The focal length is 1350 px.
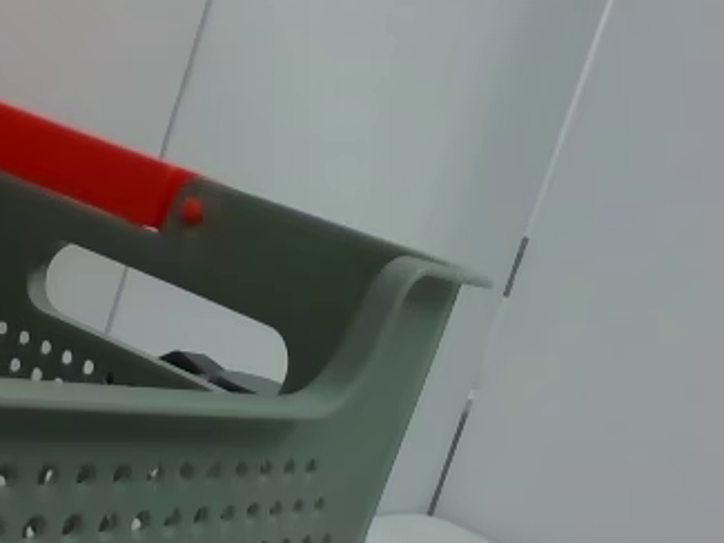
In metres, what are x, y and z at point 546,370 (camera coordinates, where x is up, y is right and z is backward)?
(-0.069, 0.128, -0.954)

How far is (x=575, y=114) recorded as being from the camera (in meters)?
0.964

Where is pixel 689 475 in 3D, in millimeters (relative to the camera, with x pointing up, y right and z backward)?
(-133, 212, -902)

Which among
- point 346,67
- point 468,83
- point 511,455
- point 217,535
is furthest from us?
point 511,455

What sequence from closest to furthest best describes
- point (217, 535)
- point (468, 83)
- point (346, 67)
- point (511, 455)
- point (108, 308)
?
point (217, 535) → point (108, 308) → point (346, 67) → point (468, 83) → point (511, 455)

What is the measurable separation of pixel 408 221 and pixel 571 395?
0.197 meters

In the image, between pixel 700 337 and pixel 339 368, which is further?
pixel 700 337

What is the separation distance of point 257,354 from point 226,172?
0.405 feet

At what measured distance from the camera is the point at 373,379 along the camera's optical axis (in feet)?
1.067

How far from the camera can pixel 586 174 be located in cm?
95.5

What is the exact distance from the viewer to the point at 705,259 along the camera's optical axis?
912 millimetres

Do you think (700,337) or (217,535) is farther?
(700,337)

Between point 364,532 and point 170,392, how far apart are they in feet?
0.382

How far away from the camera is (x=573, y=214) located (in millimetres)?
957

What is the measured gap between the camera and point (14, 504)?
0.232 m

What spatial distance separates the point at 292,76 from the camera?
692 millimetres

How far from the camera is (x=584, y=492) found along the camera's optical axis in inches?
36.69

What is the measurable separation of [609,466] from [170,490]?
693mm

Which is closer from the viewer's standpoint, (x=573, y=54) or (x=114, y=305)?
(x=114, y=305)

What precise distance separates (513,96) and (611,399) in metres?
0.215

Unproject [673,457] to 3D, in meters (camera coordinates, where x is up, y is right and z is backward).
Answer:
(-0.123, 0.203, -0.908)

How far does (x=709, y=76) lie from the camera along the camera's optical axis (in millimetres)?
925

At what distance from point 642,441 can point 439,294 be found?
61.5cm
